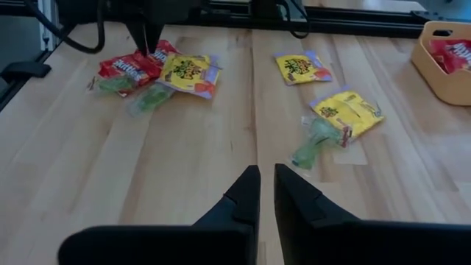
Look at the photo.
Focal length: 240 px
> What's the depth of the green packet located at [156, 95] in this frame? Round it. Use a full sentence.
The green packet located at [156, 95] sits 13 inches from the camera.
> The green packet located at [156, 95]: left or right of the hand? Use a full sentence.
To center on the green packet located at [156, 95], the arm must translate left.
